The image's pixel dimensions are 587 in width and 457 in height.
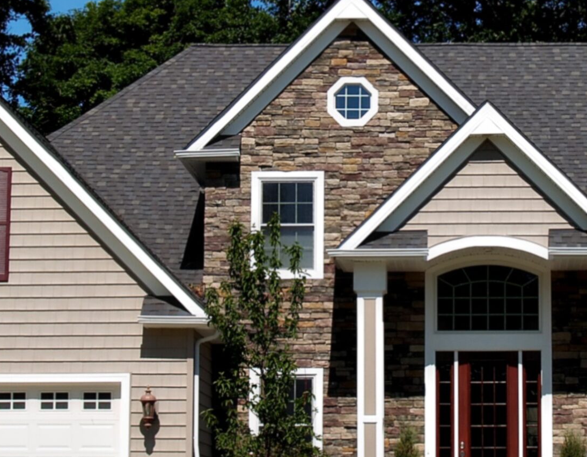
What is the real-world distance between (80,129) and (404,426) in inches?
327

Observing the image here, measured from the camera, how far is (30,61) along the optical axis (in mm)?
42463

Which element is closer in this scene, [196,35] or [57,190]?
[57,190]

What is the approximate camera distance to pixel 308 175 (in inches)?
979

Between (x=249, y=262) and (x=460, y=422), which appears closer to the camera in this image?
(x=249, y=262)

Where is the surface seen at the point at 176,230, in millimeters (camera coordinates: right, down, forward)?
(-1851, 20, 26367)

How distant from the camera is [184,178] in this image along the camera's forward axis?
27.3 meters

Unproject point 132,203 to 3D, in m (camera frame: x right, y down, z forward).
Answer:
(-2.60, -0.41, 26.85)

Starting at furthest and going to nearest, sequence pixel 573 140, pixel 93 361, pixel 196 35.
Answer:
pixel 196 35 → pixel 573 140 → pixel 93 361

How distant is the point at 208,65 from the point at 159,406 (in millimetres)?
8934

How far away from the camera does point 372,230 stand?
23186 millimetres

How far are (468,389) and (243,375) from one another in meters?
7.96

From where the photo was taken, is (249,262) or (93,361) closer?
(249,262)

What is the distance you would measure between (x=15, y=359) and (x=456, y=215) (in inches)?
254

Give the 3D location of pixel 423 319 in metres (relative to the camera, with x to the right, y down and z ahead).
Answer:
(1.91, 1.32, 24.16)

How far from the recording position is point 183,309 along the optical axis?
22.6 meters

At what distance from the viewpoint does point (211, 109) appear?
28.7m

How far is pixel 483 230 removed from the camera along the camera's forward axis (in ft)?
76.4

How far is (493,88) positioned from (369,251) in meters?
6.61

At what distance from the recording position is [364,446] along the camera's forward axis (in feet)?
75.9

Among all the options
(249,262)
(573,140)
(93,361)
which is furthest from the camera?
(573,140)

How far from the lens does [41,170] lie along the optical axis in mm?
23198

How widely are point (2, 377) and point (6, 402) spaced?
39 cm
